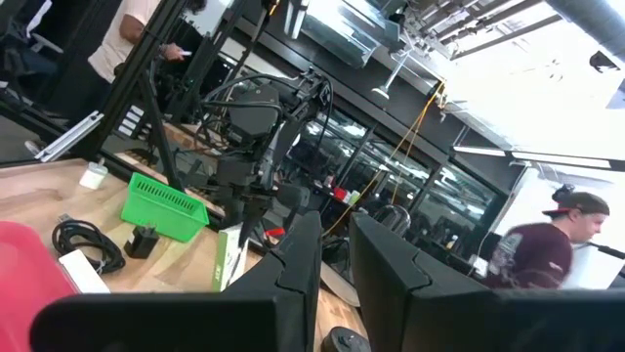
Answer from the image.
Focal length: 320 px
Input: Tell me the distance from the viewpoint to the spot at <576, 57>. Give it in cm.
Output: About 274.0 cm.
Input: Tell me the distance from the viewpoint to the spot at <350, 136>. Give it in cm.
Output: About 425.7 cm.
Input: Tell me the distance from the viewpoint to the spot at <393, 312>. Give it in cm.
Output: About 6.6 cm.
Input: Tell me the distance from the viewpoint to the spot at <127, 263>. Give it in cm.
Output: About 44.6 cm.
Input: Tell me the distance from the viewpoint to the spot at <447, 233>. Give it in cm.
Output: About 432.7 cm.
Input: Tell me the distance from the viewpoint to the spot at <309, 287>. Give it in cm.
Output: About 6.7 cm.
